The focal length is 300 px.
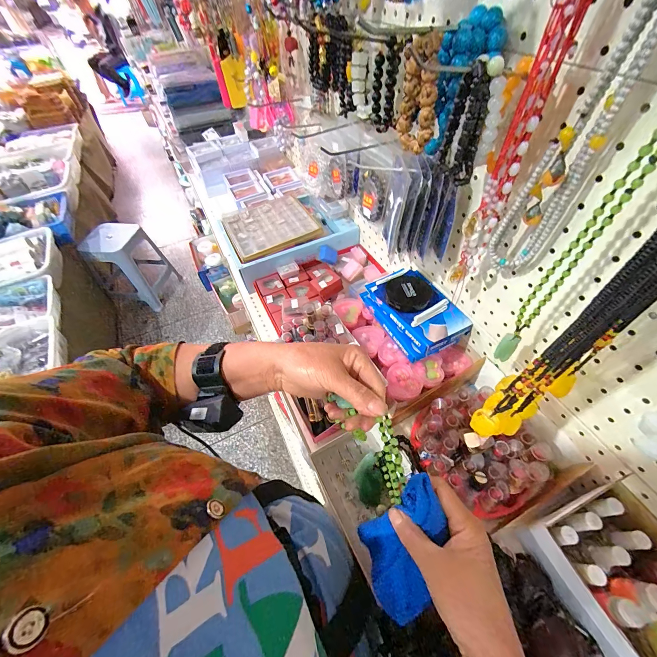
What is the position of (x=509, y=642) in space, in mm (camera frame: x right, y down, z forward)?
(130, 225, 214)

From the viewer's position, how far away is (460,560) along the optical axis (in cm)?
24.6

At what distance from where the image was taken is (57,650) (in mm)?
130

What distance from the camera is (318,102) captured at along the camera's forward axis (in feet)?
1.874

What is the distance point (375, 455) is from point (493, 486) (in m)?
0.147

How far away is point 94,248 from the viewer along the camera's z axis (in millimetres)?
1507

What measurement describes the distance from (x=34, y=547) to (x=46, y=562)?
10mm

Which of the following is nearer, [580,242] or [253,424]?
[580,242]

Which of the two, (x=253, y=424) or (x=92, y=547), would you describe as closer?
(x=92, y=547)

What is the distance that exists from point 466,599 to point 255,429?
1.217m

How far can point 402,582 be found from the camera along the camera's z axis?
27.0cm

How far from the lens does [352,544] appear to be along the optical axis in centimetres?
37.1

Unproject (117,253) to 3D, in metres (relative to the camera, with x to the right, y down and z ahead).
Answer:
(-1.076, -0.385, 1.528)

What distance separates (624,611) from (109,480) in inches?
18.33

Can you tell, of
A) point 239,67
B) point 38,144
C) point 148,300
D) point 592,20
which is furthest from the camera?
point 38,144

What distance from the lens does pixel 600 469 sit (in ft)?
1.166

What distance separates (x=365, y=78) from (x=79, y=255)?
1768 mm

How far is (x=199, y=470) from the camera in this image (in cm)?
24.3

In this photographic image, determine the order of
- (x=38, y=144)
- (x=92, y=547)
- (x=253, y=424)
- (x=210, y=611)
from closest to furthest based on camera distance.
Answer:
(x=92, y=547) < (x=210, y=611) < (x=253, y=424) < (x=38, y=144)

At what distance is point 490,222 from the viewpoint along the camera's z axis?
1.047 ft

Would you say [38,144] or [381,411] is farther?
[38,144]

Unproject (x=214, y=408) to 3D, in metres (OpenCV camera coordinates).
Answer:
(-0.117, 0.081, 0.306)

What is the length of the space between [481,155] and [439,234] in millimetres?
148
